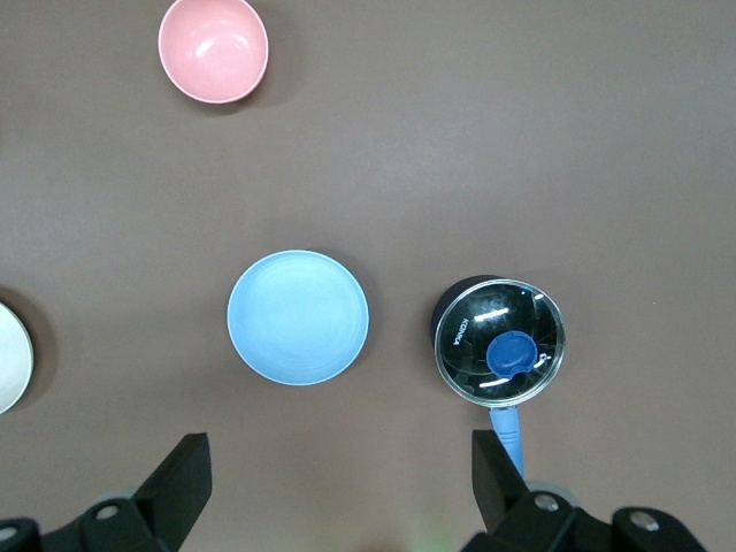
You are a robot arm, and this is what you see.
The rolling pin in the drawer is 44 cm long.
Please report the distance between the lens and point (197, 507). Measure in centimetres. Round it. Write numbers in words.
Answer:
Fourteen centimetres.
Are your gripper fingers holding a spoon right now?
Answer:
No, they aren't.
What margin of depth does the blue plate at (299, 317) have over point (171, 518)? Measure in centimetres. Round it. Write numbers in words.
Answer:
Fifty-three centimetres.
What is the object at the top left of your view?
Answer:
It is a pink bowl.
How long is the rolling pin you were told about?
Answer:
44 cm
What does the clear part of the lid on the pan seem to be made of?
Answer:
Glass
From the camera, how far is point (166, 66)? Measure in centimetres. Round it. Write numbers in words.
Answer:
Fifty-seven centimetres.
